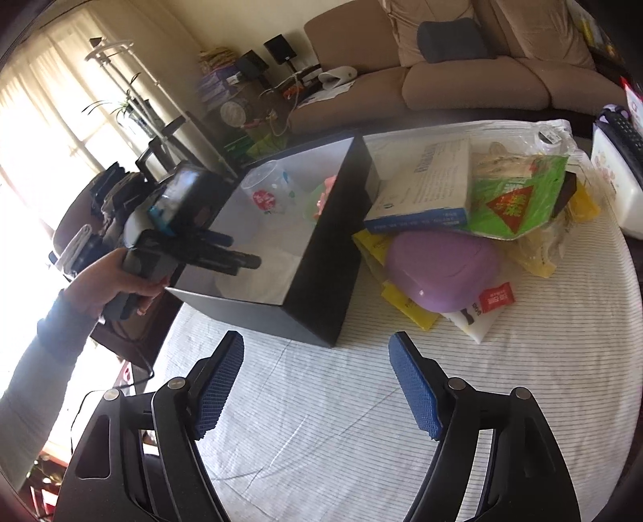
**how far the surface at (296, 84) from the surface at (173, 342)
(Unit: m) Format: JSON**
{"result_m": 1.351}

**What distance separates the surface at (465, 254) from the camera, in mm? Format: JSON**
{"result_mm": 219}

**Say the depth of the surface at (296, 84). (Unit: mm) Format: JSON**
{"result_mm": 1098}

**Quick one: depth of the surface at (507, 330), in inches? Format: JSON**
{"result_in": 7.7}

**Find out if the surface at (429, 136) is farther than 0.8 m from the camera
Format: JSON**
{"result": false}

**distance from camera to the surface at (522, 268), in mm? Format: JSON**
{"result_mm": 215}

